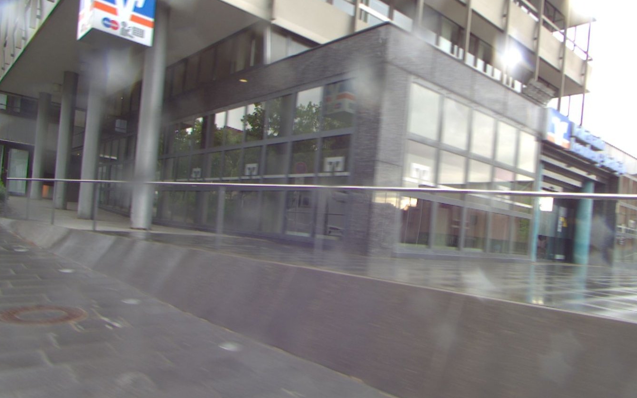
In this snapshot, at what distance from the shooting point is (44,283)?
21.4ft

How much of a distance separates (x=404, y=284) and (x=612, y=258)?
1417 cm

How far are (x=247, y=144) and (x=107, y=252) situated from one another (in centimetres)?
458

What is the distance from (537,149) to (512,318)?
29.6 feet

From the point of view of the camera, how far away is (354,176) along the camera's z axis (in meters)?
8.30

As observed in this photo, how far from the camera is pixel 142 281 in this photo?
6.68 metres

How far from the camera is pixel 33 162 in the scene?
71.7 ft

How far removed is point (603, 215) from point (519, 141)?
6.86m

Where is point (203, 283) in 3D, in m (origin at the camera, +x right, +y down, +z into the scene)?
(-1.42, 1.03, 5.95)

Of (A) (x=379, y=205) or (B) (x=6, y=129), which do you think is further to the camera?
(B) (x=6, y=129)

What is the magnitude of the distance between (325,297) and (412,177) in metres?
4.33

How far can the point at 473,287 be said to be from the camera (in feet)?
13.6

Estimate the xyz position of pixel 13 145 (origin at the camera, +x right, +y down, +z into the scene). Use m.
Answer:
(-15.92, -2.64, 26.38)

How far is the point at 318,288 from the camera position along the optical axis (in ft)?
16.0

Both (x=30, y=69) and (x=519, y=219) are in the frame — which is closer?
(x=519, y=219)

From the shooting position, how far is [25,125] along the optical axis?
26717 mm

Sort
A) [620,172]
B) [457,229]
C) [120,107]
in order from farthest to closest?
1. [120,107]
2. [620,172]
3. [457,229]

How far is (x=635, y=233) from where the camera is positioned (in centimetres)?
1633

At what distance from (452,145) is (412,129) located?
4.26 ft

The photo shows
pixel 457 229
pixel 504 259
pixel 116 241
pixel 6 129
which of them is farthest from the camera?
pixel 6 129

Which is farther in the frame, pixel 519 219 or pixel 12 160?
pixel 12 160

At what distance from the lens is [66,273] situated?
725cm

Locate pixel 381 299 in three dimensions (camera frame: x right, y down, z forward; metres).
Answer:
(0.61, 0.92, 4.37)
